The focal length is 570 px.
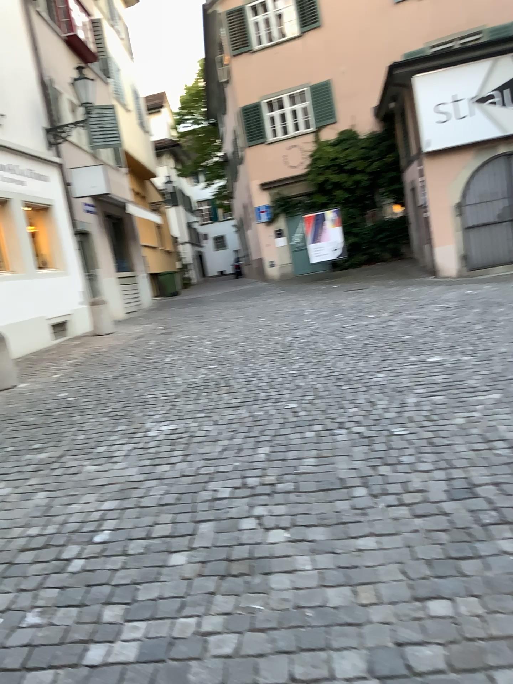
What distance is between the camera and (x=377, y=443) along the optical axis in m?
3.41

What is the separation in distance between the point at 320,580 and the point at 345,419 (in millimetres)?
1845

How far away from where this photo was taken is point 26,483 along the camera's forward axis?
348 centimetres

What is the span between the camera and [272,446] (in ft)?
11.9

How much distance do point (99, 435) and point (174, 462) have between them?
3.26 ft

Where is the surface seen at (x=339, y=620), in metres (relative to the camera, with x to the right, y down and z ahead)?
(0.28, 0.97, 1.93)

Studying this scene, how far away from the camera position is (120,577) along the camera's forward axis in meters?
2.35

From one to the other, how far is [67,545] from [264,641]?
1.21m

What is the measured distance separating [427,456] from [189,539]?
1.37m

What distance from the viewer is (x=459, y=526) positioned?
7.79 feet

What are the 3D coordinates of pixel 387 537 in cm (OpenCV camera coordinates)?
(55, 85, 237)

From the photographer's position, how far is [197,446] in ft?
12.4

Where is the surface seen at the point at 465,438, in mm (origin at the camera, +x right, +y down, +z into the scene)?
(1215, 601, 3295)

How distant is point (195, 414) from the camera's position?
4559 millimetres

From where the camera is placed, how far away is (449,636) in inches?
70.3

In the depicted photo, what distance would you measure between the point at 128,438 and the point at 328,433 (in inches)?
57.8

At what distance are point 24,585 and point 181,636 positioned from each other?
0.84 metres

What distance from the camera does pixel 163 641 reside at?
1.94 m
